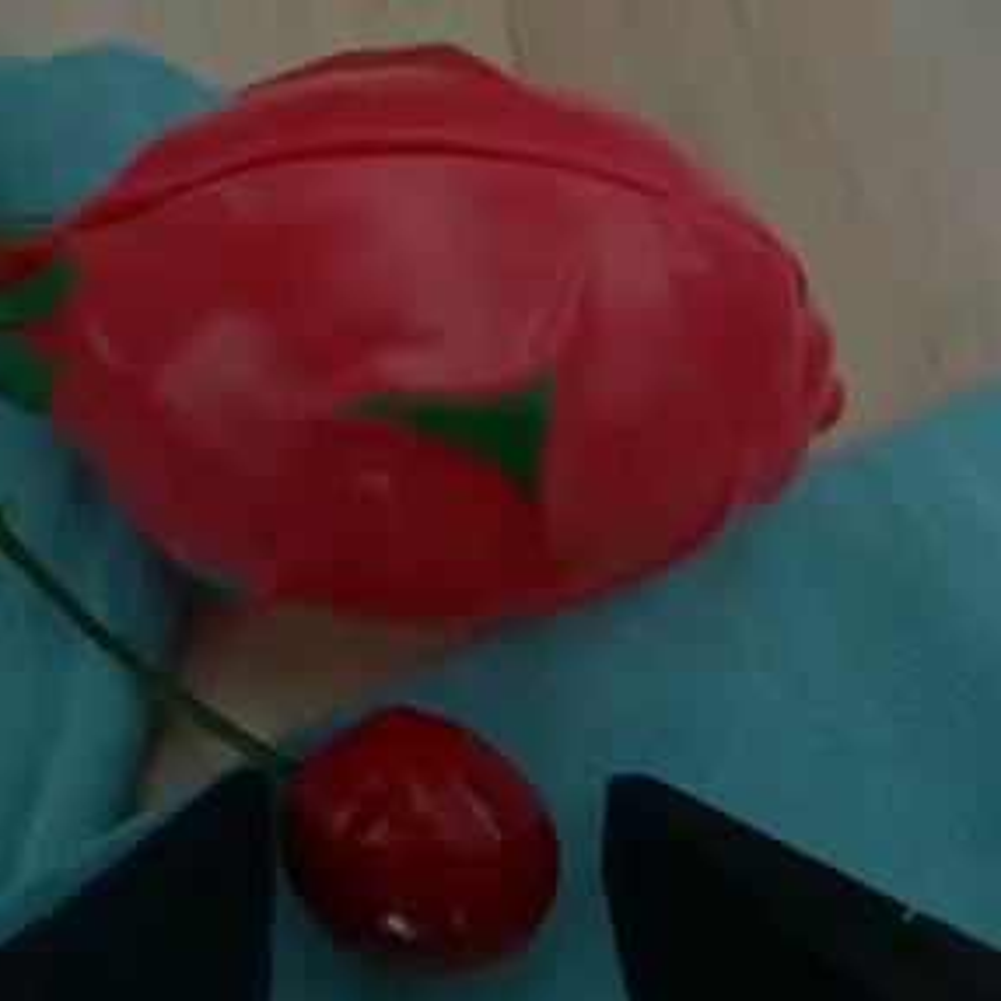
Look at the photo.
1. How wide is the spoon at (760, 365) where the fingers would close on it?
I don't see any spoon in this image.
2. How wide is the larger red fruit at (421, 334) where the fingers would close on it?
For the larger red fruit at (421, 334), the width is 5.1 cm.
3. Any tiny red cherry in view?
yep
